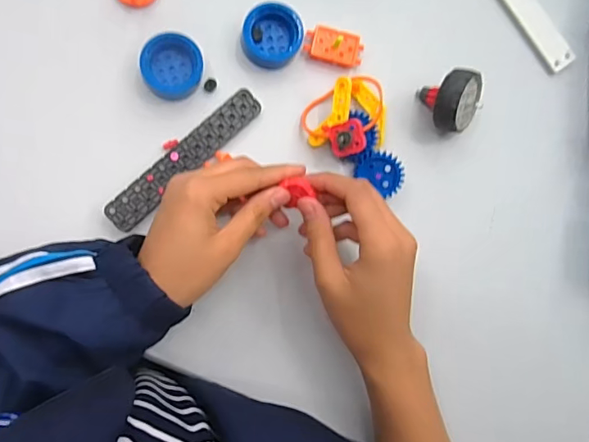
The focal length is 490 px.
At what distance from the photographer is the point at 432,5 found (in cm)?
44.7

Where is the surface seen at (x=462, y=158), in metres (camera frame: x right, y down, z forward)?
(0.142, -0.054, 0.441)

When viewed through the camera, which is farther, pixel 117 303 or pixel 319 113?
pixel 319 113

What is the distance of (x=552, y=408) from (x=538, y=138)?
23.0 cm

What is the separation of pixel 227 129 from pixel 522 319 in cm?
30.3

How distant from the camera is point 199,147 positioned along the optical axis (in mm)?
384

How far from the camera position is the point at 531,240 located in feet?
1.481

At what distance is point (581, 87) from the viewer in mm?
465

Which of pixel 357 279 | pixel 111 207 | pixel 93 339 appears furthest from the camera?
pixel 111 207

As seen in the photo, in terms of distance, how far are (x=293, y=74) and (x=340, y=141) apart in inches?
3.24

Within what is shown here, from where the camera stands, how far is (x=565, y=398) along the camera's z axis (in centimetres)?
44.8

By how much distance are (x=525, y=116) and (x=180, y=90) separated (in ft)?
0.972

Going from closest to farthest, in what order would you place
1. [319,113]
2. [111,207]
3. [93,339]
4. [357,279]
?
1. [93,339]
2. [357,279]
3. [111,207]
4. [319,113]

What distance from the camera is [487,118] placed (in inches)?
17.38

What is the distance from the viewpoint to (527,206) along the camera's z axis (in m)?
0.450

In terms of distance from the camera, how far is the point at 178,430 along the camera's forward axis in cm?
26.0

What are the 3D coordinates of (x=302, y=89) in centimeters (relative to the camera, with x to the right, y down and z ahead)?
(0.6, -11.0, 41.5)

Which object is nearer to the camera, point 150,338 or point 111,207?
point 150,338

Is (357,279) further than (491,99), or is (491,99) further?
(491,99)

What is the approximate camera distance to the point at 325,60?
411mm

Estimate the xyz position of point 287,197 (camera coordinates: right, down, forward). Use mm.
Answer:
(-6, -17, 348)

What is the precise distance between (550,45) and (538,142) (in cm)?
8.8

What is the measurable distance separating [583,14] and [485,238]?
0.727 ft
